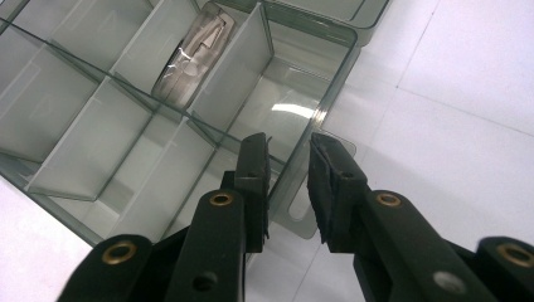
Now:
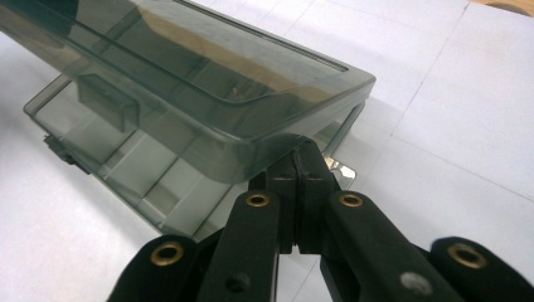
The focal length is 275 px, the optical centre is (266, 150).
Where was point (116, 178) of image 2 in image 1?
[47, 183]
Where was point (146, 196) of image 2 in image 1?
[100, 197]
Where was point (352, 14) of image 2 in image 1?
out of view
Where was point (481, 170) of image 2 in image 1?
[517, 122]
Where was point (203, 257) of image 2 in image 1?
on the gripper
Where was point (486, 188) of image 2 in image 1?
[525, 144]
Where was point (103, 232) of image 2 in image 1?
[56, 245]
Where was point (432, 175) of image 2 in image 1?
[453, 135]
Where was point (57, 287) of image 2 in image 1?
out of view
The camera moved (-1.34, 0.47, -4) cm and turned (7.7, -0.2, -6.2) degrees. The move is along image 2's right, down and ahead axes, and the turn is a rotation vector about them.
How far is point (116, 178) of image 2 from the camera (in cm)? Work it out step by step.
In image 1: (47, 183)
Lens distortion: small
With the camera's turn undone = (47, 183) rotated by (-7.7, 0.2, 6.2) degrees = (40, 197)
Parallax in x = 40 - 116 = -76 px
Pixels from centre = 40 - 266 = -226 px
Depth = (focal length * move right - pixels from centre * move ahead) / parallax = (275 * (-1.34) - (-226) * (-4)) / (-76) = (-368.5 - 904) / (-76) = -1272.5 / (-76) = 16.7 cm
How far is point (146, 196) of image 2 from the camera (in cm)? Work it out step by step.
In image 1: (100, 197)
Lens distortion: small
With the camera's turn undone = (100, 197) rotated by (-7.7, 0.2, 6.2) degrees = (90, 217)
Parallax in x = 90 - 146 = -56 px
Pixels from centre = 90 - 266 = -176 px
Depth = (focal length * move right - pixels from centre * move ahead) / parallax = (275 * (-1.34) - (-176) * (-4)) / (-56) = (-368.5 - 704) / (-56) = -1072.5 / (-56) = 19.2 cm
